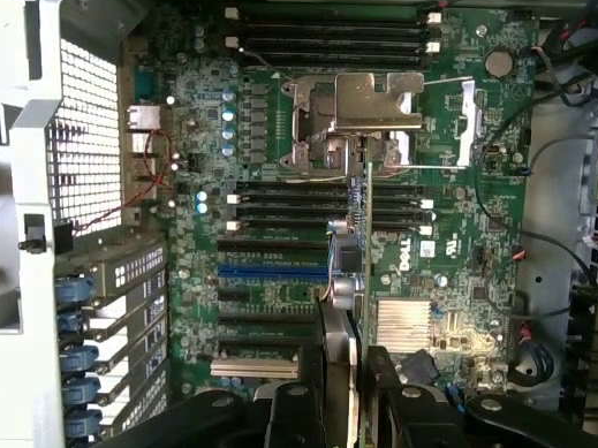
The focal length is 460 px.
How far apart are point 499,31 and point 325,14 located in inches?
5.17

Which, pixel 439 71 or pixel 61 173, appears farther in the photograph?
pixel 439 71

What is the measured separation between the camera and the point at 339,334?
14.3 centimetres

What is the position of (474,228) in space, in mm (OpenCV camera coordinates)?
(139, 4, 356)

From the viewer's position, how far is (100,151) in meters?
0.295

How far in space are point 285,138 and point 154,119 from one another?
0.317 ft

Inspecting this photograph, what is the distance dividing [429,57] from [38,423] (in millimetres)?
336

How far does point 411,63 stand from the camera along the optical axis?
0.341 m

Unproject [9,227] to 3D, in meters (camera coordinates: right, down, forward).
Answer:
(-0.246, 0.003, 0.388)

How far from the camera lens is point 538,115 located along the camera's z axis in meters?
0.354

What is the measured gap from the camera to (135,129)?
334 mm

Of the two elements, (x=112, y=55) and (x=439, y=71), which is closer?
(x=112, y=55)

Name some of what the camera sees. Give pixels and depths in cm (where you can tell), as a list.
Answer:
- metal processor socket bracket [361, 111]
- vent grille [85, 139]: 27.6 cm
- motherboard [286, 104]: 35.2 cm
- finned silver heatsink [401, 320]: 36.3 cm

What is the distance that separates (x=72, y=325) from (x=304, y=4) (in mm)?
273

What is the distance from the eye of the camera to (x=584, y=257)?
36.3cm

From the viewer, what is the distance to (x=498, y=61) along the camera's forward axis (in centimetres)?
33.7

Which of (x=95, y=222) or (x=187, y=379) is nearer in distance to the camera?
(x=95, y=222)

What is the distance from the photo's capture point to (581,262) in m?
0.339
